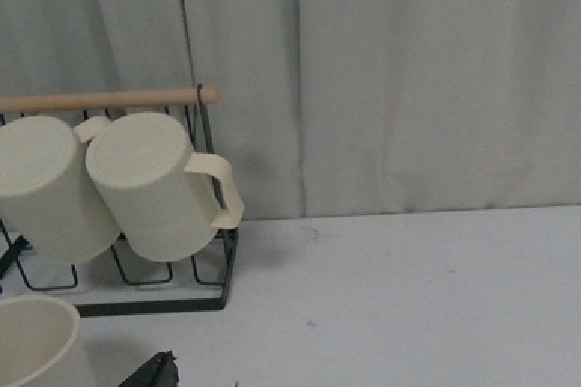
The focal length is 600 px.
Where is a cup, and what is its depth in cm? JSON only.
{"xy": [145, 167], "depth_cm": 42.2}
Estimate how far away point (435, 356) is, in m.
0.470
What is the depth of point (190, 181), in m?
0.443
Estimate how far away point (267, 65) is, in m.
0.533
